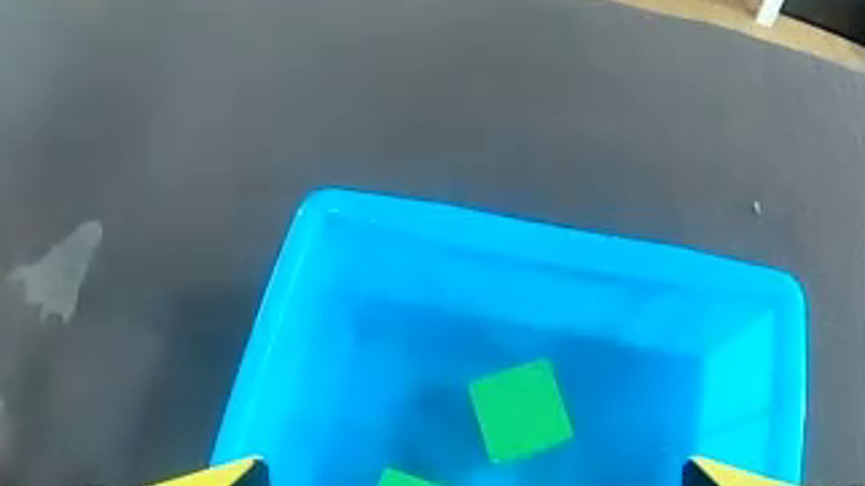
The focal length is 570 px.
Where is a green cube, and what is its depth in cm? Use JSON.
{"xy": [517, 406], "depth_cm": 18.7}
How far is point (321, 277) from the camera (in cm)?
19.0
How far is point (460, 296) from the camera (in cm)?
21.5
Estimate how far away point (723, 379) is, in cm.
20.1
